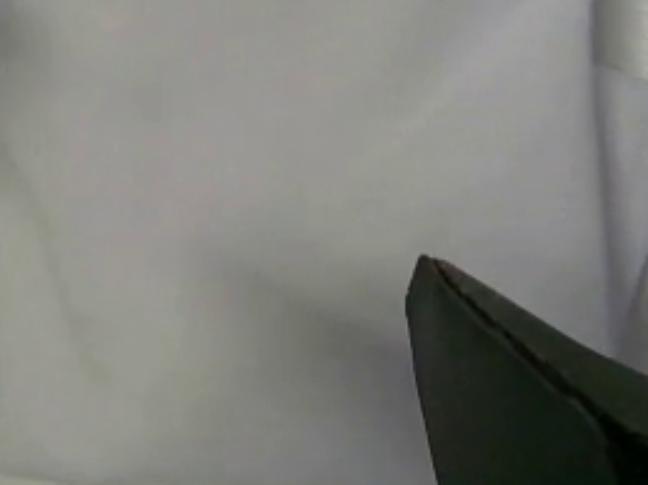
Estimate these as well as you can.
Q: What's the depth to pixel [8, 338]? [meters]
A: The camera is 0.319 meters from pixel [8, 338].
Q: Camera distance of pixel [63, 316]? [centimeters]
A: Somewhere near 30.0 centimeters.
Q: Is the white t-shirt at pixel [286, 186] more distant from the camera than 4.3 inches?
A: Yes.
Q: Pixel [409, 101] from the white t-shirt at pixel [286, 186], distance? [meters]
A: They're about 0.040 meters apart.
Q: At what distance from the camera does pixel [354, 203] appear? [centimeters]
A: Looks like 25.8 centimeters.
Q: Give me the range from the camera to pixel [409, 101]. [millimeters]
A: Approximately 250 millimeters.
